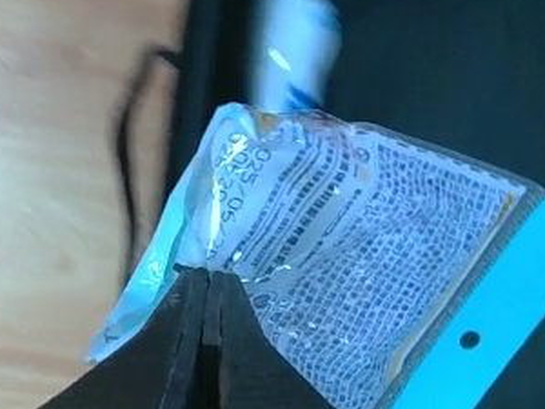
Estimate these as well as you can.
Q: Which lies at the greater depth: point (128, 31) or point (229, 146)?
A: Point (128, 31).
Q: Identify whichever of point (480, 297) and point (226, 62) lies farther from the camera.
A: Point (226, 62).
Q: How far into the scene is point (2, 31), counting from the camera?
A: Approx. 31.4 cm.
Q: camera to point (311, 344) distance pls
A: Approx. 15.3 cm.
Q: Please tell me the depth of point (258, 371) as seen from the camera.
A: Approx. 9.4 cm.
